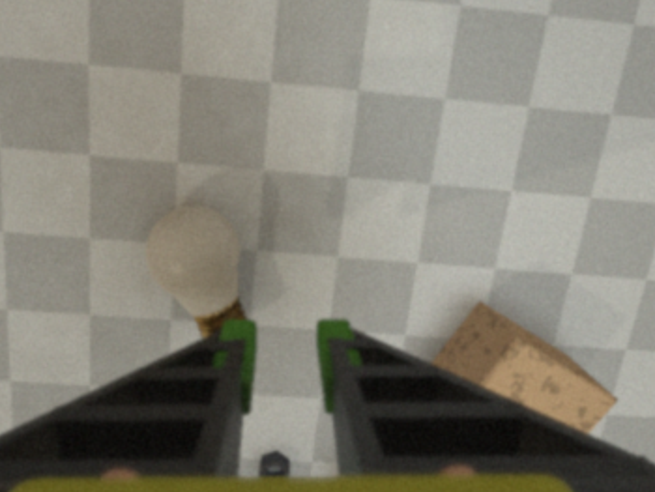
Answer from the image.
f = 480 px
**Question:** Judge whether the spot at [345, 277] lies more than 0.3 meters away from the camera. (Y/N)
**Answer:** N

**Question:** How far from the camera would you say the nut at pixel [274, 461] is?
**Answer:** 0.161 meters

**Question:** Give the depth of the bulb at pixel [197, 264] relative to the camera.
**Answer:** 0.116 meters

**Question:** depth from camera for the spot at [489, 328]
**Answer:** 0.146 meters

